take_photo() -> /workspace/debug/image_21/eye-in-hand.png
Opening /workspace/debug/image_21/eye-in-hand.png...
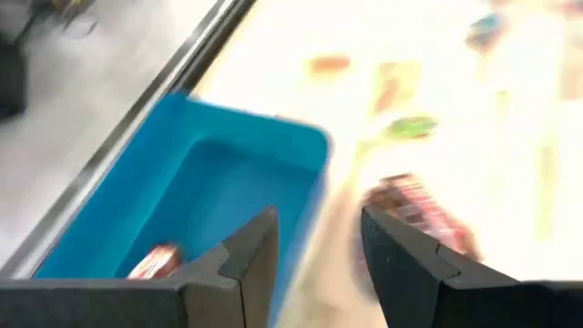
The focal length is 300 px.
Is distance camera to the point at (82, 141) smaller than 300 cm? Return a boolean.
true
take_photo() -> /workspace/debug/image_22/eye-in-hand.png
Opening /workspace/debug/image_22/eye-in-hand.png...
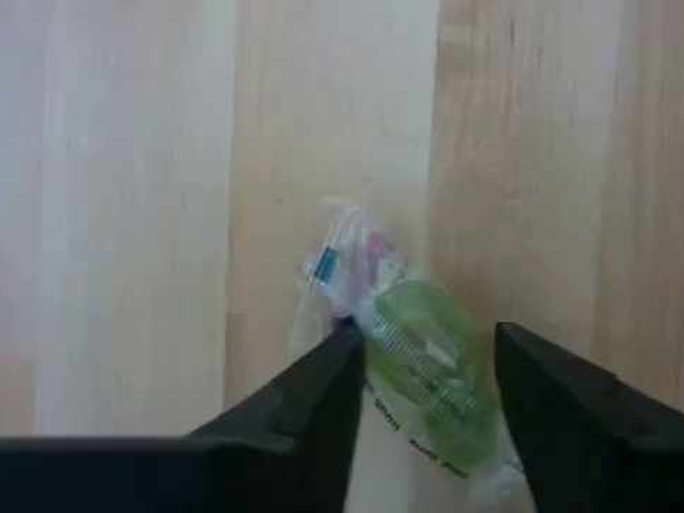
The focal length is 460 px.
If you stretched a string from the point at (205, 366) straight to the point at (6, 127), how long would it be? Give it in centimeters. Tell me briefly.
I get 6.9 cm.
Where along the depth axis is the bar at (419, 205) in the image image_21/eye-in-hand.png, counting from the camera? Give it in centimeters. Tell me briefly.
About 24.4 cm.
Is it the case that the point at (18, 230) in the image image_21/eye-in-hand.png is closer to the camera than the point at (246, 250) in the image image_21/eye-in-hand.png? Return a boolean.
false
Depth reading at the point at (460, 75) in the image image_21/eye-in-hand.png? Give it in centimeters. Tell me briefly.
Approximately 32.6 cm.
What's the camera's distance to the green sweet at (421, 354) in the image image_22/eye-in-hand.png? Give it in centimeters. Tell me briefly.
Somewhere near 10.0 cm.
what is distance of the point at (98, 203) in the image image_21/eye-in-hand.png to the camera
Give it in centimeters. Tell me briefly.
Maybe 26.3 cm.
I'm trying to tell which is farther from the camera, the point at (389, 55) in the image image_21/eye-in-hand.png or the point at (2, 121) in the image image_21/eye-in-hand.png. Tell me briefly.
The point at (2, 121) in the image image_21/eye-in-hand.png is farther.
